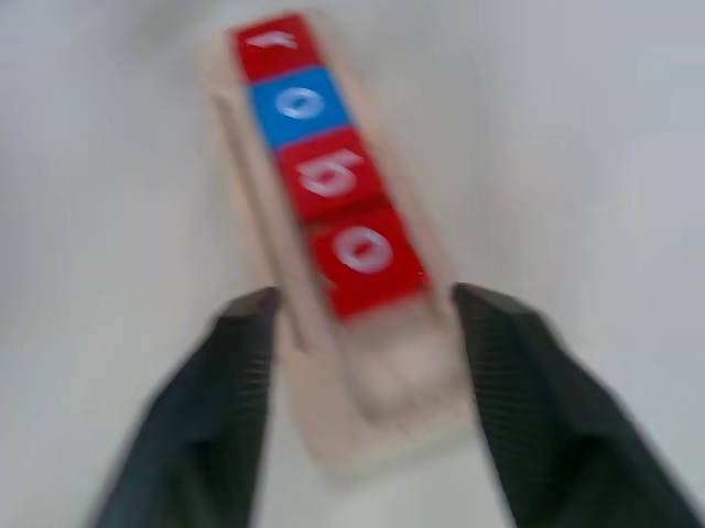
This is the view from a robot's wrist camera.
Operator: Is the spot at pixel [505, 320] nearer the camera than the spot at pixel [286, 53], or is it the reverse?
Robot: spot at pixel [505, 320]
Operator: Is the spot at pixel [334, 330] nearer the camera than the spot at pixel [357, 50], or is it the reverse?
Robot: spot at pixel [334, 330]
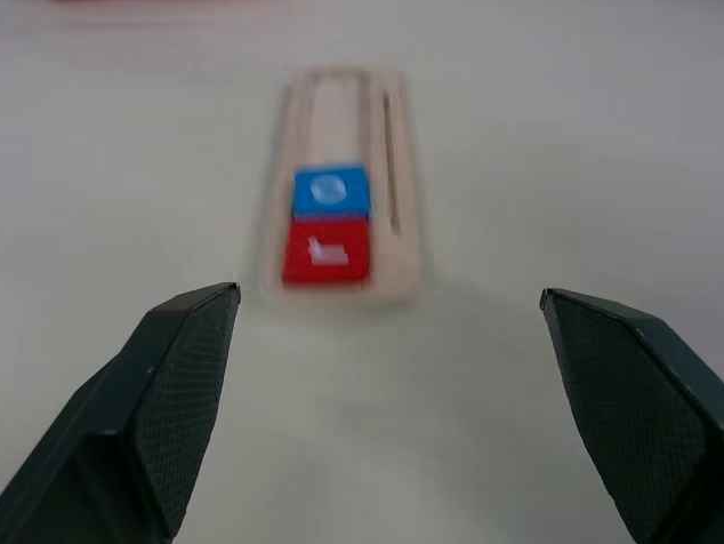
Operator: Is the spot at pixel [365, 125] nearer the camera than the spot at pixel [595, 454], or is it the reverse?
Robot: spot at pixel [595, 454]
Operator: Is the spot at pixel [331, 143] nearer the camera than the spot at pixel [142, 346], or is it the reverse?
Robot: spot at pixel [142, 346]
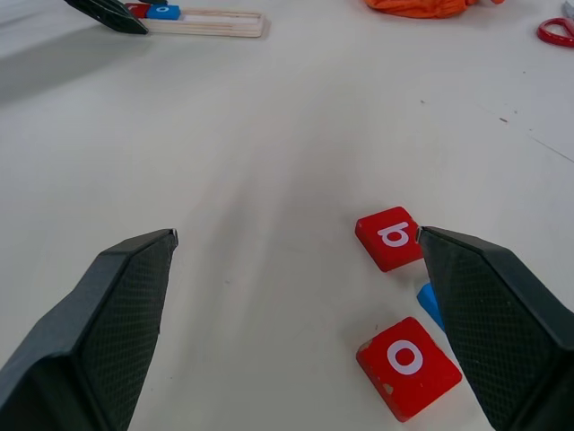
Operator: Is the spot at pixel [309, 138] nearer the camera than the spot at pixel [388, 361], or is it the reverse?
Robot: spot at pixel [388, 361]
Operator: Is the spot at pixel [475, 285] nearer the camera than the spot at pixel [387, 365], or is it the reverse?
Robot: spot at pixel [475, 285]
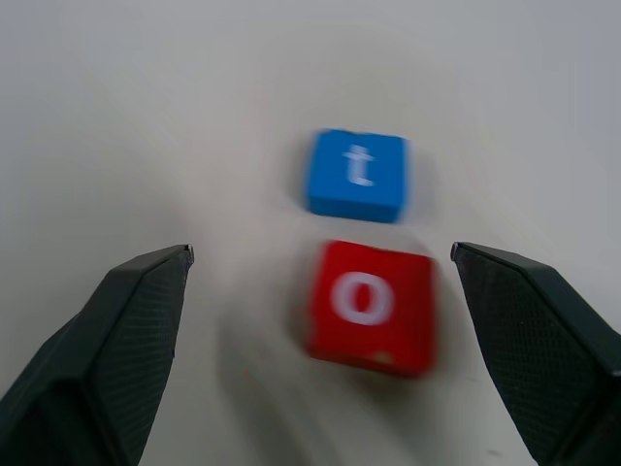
Operator: Is the spot at pixel [370, 190] nearer the camera than the spot at pixel [468, 299], or is it the reverse?
Robot: spot at pixel [468, 299]
Operator: Is the spot at pixel [125, 340] nearer the camera than the spot at pixel [309, 418], or is it the reverse?
Robot: spot at pixel [125, 340]
